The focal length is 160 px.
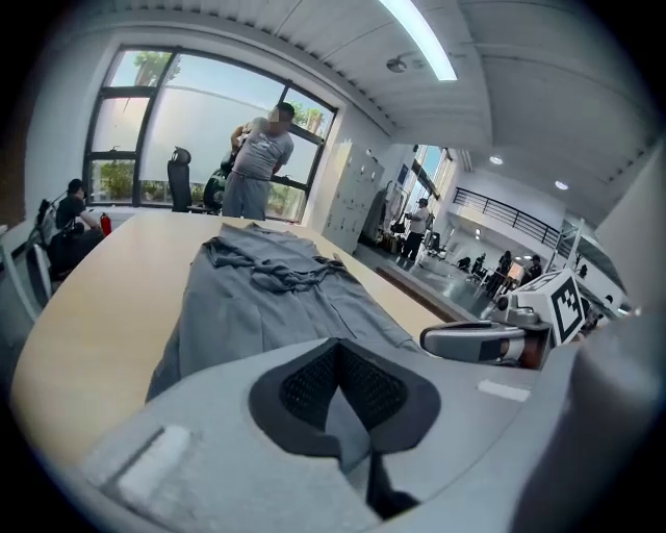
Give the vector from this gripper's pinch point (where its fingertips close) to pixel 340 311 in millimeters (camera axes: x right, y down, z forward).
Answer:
(6, 62, 242)

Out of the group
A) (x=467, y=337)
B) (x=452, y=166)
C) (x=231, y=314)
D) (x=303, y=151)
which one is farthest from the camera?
(x=452, y=166)

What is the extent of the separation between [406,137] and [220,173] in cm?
310.7

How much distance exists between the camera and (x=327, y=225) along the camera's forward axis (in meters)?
2.267

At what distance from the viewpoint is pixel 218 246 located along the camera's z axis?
394 mm

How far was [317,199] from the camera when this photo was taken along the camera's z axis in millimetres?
2352

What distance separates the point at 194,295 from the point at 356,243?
2.752m

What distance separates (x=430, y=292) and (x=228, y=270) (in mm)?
2660

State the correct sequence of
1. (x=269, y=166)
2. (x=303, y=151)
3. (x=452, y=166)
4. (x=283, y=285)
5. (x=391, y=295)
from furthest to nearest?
(x=452, y=166)
(x=303, y=151)
(x=269, y=166)
(x=391, y=295)
(x=283, y=285)

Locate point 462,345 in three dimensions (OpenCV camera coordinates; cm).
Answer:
(11.6, 7.6, 10.9)

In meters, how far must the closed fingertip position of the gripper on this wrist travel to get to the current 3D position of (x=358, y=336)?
0.220

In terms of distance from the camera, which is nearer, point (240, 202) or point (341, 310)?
point (341, 310)

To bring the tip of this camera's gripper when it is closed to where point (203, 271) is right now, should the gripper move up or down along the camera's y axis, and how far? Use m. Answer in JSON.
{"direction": "up", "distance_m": 0.034}

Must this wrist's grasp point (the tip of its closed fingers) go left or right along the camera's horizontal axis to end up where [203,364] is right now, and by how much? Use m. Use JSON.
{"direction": "left", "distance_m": 0.185}

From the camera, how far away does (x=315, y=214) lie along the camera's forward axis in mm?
2391

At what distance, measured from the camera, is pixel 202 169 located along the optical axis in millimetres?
1526

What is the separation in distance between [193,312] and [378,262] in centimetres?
296.3

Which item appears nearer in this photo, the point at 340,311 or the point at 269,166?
the point at 340,311

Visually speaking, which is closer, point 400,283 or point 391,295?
point 391,295

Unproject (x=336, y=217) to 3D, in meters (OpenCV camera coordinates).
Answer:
(0.028, -0.678, 2.294)

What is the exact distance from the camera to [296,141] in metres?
2.037

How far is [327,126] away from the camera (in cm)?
214.1

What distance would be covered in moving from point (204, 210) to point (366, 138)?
276.8 cm

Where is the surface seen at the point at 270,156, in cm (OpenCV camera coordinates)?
(-56.6, -92.6, 116.5)

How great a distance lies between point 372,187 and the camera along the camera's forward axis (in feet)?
7.983

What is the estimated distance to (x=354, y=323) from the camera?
0.335m

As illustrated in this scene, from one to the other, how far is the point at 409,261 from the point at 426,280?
91.0 centimetres
